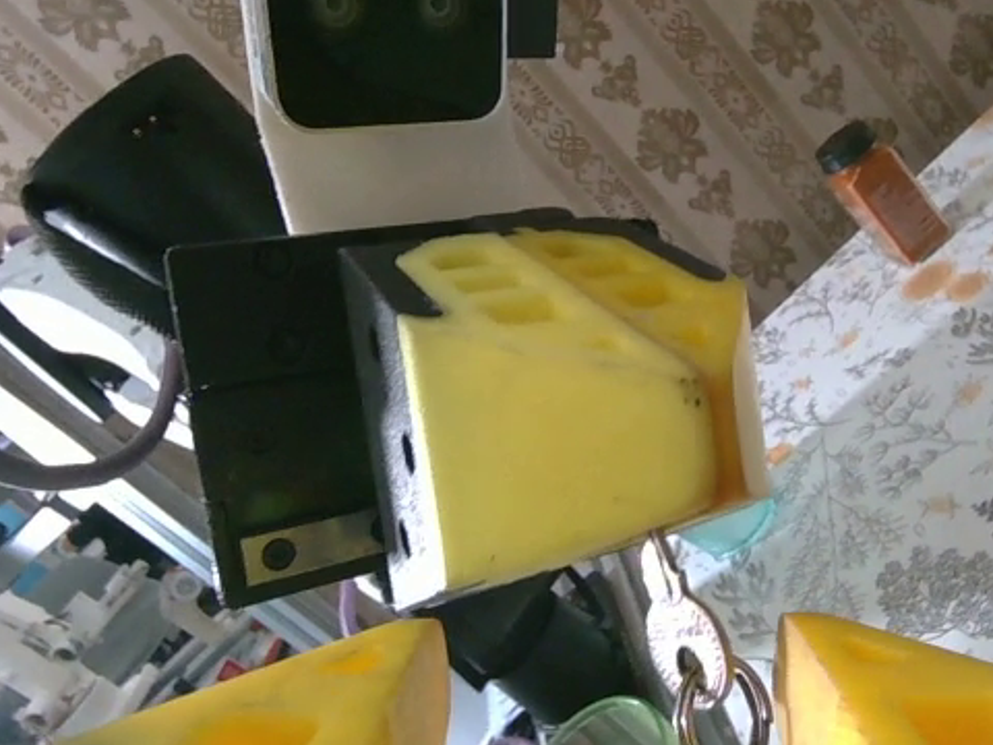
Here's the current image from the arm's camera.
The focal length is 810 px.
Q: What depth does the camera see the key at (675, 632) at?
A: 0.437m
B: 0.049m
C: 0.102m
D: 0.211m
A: C: 0.102m
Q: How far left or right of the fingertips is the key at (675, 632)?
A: 0.008m to the right
